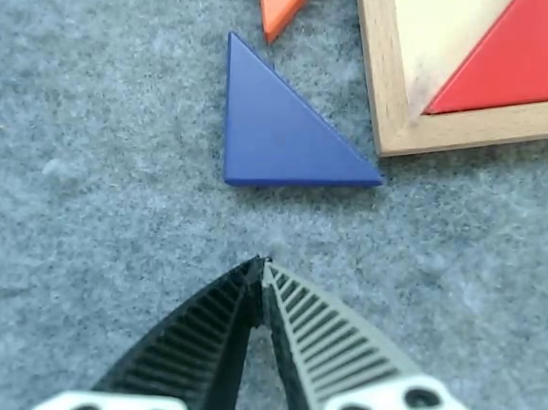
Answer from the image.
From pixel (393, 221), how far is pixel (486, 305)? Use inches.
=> Approximately 1.5 inches
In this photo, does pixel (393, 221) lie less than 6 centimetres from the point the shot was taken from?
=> Nope
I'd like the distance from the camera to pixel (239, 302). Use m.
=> Approximately 0.108 metres
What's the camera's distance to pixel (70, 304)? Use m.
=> Approximately 0.137 metres
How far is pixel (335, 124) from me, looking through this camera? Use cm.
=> Approximately 13.7 centimetres
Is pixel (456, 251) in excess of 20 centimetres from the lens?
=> Nope
